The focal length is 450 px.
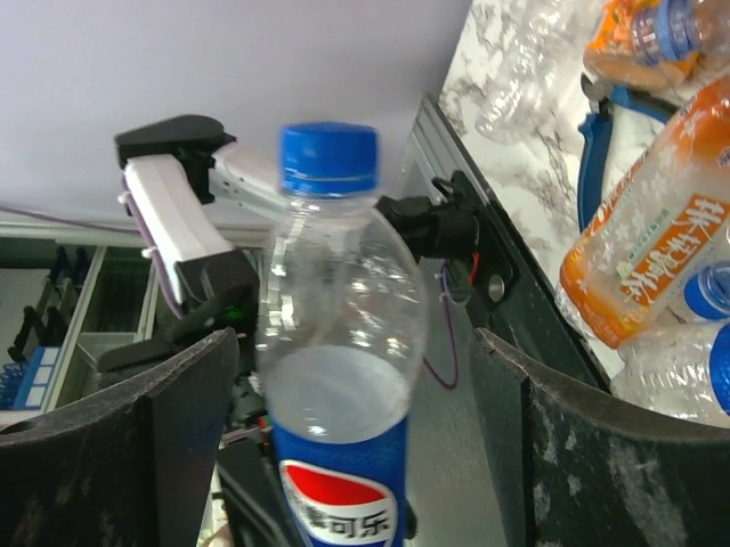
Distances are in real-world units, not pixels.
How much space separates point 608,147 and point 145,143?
451 mm

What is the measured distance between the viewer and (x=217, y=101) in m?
0.661

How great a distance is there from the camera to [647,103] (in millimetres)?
306

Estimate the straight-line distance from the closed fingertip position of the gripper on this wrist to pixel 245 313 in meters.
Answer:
0.210

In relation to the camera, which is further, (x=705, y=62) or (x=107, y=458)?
(x=705, y=62)

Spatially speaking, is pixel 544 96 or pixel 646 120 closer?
pixel 646 120

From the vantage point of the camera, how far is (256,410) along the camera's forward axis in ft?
0.820

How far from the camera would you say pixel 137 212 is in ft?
1.477

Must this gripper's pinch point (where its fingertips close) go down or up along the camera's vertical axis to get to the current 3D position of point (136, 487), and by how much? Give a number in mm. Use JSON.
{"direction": "down", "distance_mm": 21}

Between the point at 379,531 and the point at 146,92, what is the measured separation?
668mm

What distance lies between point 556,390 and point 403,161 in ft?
2.461

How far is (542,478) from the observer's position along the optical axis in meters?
0.084

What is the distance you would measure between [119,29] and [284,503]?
628 mm

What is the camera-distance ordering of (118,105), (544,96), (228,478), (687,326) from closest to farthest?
(228,478), (687,326), (544,96), (118,105)

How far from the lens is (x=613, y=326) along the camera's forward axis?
314 millimetres

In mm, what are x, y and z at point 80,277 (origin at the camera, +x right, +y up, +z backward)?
(-1452, -3, -2230)

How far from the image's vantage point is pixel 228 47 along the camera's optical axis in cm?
61.2

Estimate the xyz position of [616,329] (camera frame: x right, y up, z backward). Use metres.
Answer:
(0.175, -0.037, -0.312)

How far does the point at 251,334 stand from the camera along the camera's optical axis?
13.45 inches

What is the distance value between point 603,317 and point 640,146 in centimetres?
13.2

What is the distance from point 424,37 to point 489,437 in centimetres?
66.2

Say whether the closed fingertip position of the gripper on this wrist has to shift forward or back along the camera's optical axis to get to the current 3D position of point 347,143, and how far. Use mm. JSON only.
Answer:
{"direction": "back", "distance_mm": 19}

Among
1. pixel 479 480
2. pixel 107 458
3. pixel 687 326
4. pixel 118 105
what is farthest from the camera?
pixel 118 105

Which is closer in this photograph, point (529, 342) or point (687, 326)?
point (687, 326)

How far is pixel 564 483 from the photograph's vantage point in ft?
0.242

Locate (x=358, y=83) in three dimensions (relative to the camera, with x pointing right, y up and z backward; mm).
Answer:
(-15, 297, -684)

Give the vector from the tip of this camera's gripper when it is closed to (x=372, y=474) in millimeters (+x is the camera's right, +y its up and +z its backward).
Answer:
(7, -49, -4)
